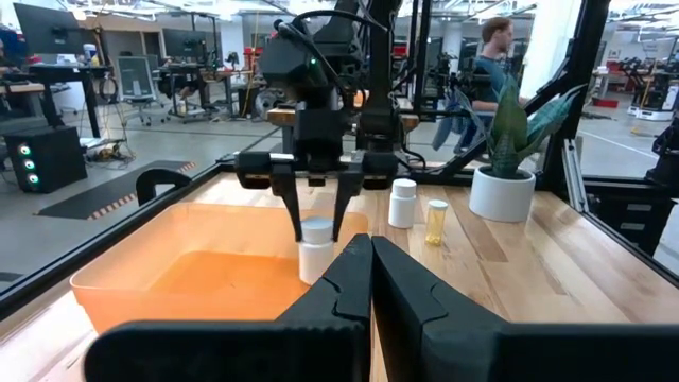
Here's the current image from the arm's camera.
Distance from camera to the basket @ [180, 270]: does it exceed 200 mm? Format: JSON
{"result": true}
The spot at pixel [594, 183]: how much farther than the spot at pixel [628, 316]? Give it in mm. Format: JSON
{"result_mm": 313}
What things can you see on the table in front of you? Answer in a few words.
A bin, bottles, a vial and a potted plant.
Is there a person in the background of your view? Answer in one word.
Yes
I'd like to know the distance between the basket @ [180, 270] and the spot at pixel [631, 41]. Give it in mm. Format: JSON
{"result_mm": 5487}
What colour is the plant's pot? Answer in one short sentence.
The plant's pot is white.
